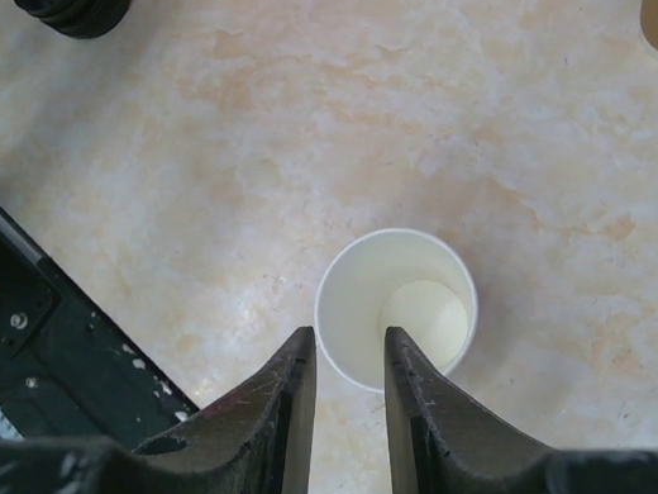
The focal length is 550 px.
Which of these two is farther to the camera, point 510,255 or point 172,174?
point 172,174

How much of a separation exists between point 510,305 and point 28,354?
0.39 m

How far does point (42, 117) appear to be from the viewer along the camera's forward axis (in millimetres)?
543

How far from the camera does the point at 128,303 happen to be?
45.9 centimetres

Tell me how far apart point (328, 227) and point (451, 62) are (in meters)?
0.15

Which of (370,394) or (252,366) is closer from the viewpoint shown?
(370,394)

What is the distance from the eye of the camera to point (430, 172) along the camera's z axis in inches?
15.54

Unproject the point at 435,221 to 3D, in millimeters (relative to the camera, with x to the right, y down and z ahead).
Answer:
(76, -18, 385)

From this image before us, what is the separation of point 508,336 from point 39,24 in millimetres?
547

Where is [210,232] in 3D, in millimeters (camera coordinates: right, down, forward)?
(-94, -12, 447)

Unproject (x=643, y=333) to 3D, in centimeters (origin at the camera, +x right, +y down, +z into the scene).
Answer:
(19.4, 5.3, 32.2)

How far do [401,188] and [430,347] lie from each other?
11.7 centimetres

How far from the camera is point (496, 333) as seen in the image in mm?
353

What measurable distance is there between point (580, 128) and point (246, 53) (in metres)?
0.28

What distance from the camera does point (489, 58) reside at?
1.311ft

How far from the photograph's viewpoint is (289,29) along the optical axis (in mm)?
468

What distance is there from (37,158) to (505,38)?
1.417 ft

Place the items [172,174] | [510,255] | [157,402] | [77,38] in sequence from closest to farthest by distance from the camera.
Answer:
[510,255], [157,402], [172,174], [77,38]

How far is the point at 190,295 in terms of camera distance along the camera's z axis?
44.0 cm

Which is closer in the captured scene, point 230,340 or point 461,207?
point 461,207

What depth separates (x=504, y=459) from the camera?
0.210 ft

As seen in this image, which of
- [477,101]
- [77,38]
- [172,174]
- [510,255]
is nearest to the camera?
[510,255]

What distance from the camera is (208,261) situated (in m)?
0.44
